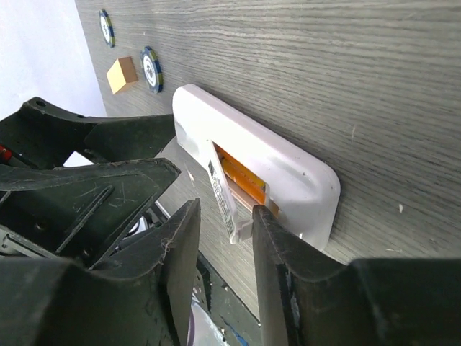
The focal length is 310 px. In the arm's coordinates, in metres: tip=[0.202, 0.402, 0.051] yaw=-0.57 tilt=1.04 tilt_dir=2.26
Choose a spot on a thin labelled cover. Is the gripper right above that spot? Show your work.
Thin labelled cover: at (221, 194)
Spot straight below the gripper: (227, 208)
Gap right in the image ≈ -0.009 m
Gap up in the image ≈ 0.000 m
Image right, in the arm's axes = (cos(yaw), sin(yaw)) = (cos(-0.57), sin(-0.57)) = (0.842, -0.540)
Image up, in the arm's axes = (-sin(yaw), cos(yaw)) = (0.540, 0.842)
Move = gap right * image right + gap up * image up = -0.009 * (0.842, -0.540) + 0.000 * (0.540, 0.842) = (-0.008, 0.005) m
Goal = tip + move = (0.202, 0.402) + (-0.008, 0.005) = (0.194, 0.407) m
Distance to move = sqrt((-0.008)^2 + 0.005^2) = 0.009 m
Lined up (within 0.02 m)? 0.009 < 0.02, so yes
